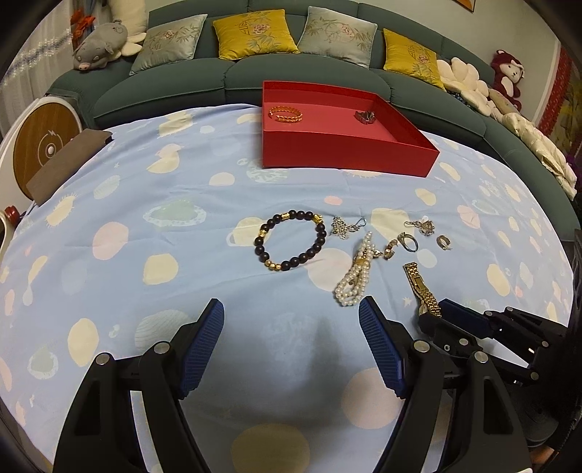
**Question:** Figure out the depth difference between point (451, 179) and the closer point (285, 288)
**Answer:** 0.126 meters

**Question:** Would you say point (154, 329) lies more than 0.17 meters from where the camera is? Answer yes or no.
**Answer:** No

**Question:** Would point (272, 333) be farther from the viewpoint than point (140, 231)? Answer yes or no.
**Answer:** No

**Question:** Which of these two is further from the camera: point (354, 411), point (136, 370)?
**Answer:** Point (354, 411)

**Question:** In three-dimensional space, how far apart are point (451, 179) and point (354, 411)?
**Answer:** 0.361 meters

